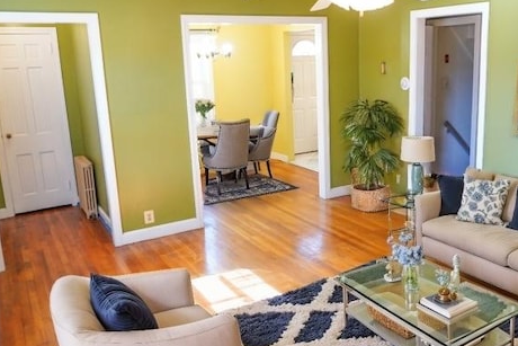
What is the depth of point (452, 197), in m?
4.133
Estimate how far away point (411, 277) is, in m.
2.922
